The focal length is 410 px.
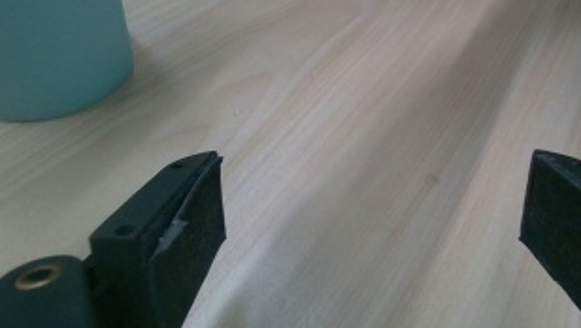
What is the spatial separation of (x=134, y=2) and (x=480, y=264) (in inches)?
7.90

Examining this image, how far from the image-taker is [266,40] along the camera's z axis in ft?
0.665

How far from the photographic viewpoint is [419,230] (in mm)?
148

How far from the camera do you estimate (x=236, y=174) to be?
15.7 centimetres

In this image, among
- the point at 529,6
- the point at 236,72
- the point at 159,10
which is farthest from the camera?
the point at 529,6

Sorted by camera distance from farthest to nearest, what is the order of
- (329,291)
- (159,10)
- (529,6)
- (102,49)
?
(529,6)
(159,10)
(102,49)
(329,291)

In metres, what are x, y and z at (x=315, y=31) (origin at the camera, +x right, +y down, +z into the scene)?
(0.014, -0.070, 0.210)

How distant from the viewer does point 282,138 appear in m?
0.169

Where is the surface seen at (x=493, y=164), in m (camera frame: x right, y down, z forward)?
(0.087, 0.000, 0.168)

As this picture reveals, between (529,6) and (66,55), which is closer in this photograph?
(66,55)

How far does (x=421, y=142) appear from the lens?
0.565 ft

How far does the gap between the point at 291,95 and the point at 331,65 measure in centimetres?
2.9

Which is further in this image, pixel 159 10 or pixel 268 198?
pixel 159 10

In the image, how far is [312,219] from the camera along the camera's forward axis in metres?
0.149

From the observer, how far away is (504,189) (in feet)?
0.528

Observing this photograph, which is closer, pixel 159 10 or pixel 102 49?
pixel 102 49

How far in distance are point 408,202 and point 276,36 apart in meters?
0.108

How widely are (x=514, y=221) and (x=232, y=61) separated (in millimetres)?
140

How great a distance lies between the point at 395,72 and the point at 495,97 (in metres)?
0.051

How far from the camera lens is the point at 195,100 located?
0.177 m

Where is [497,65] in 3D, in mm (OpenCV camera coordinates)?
(111, -53, 207)

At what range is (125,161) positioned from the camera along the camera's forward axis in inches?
6.21

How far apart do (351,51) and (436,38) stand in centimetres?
5.3
